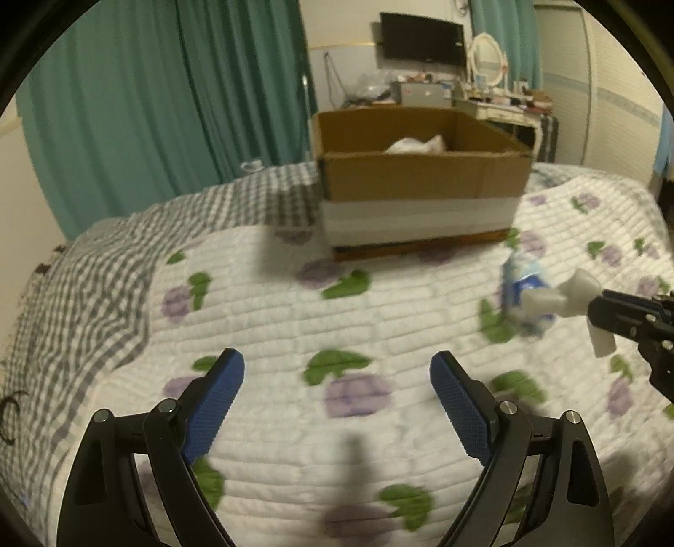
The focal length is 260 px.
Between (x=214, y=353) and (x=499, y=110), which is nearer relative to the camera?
(x=214, y=353)

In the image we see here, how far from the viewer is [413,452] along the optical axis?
5.05 inches

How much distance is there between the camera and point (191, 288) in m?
0.241

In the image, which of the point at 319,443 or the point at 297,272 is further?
the point at 297,272

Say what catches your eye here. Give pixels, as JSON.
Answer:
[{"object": "grey-and-white checked blanket", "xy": [105, 269]}]

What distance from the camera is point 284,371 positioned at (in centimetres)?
18.9

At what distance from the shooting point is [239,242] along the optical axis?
0.888ft

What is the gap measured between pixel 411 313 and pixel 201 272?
211 millimetres

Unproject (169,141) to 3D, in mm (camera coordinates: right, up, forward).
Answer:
(-943, 818, 1106)

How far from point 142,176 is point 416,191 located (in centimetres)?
125.7

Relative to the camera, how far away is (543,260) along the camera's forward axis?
0.752 ft

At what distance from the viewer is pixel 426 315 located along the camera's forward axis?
204mm

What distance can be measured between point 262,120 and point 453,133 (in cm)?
185.1

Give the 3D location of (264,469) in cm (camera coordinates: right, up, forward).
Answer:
(-4.2, -11.3, 12.5)

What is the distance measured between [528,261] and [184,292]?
356 mm

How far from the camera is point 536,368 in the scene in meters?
0.154

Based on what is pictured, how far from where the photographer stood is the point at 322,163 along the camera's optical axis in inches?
6.95
